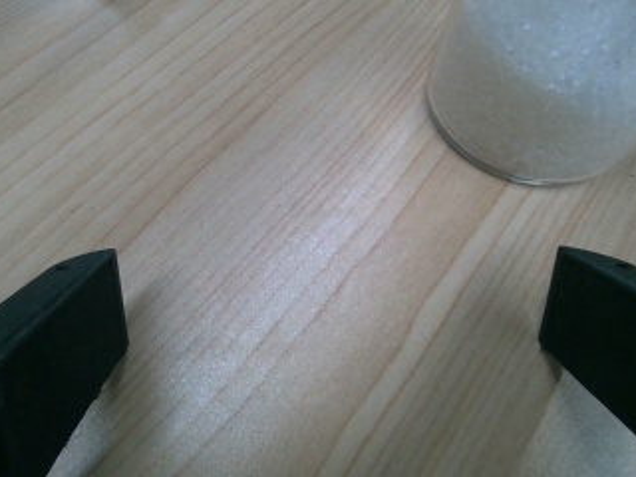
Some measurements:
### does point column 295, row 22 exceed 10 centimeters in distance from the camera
Yes

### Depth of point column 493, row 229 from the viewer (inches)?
~5.5 inches

